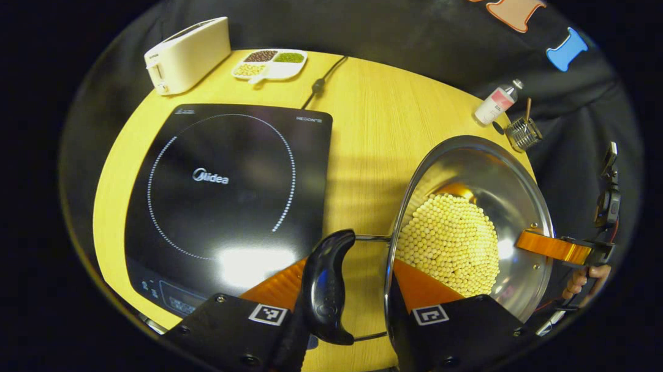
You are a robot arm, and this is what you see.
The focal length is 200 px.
[INFO] line length the surface at x=256, y=131 to the surface at x=255, y=46 (mm): 411
[INFO] line length the surface at x=415, y=56 to the surface at x=406, y=178 (mm): 399
[INFO] line length the surface at x=222, y=101 to the surface at x=504, y=227 (mm): 529
[INFO] nearest to cam (the surface at x=256, y=131|the surface at x=255, y=46): surface at x=256, y=131
[INFO] the surface at x=406, y=178 depth value (mm): 300
